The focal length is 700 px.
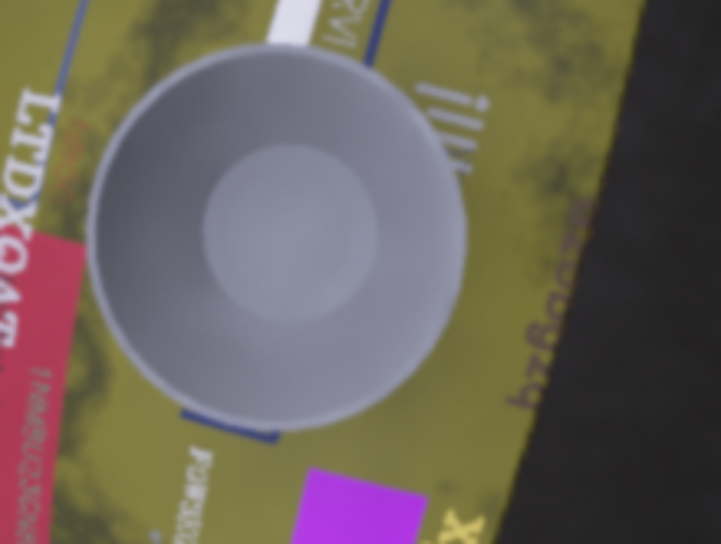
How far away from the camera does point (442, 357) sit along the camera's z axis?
254 mm

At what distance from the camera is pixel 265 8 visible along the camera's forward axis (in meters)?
0.25

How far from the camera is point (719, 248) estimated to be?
491 mm

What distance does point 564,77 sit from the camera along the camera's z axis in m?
0.24

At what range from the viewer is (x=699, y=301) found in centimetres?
50.6

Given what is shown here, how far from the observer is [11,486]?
272 millimetres

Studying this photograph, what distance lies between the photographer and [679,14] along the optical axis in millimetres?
695
